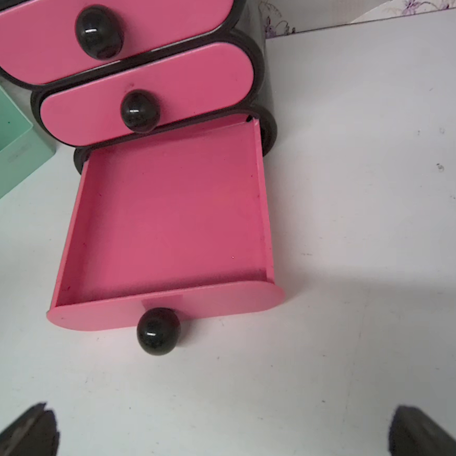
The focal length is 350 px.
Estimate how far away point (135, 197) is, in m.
0.345
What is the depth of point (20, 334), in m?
0.314
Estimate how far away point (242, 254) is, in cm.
28.0
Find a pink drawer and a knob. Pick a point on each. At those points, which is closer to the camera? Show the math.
Pink drawer: pixel (203, 80), depth ≈ 26.9 cm
Knob: pixel (99, 34), depth ≈ 22.3 cm
Depths: 22.3 < 26.9
Closer: knob
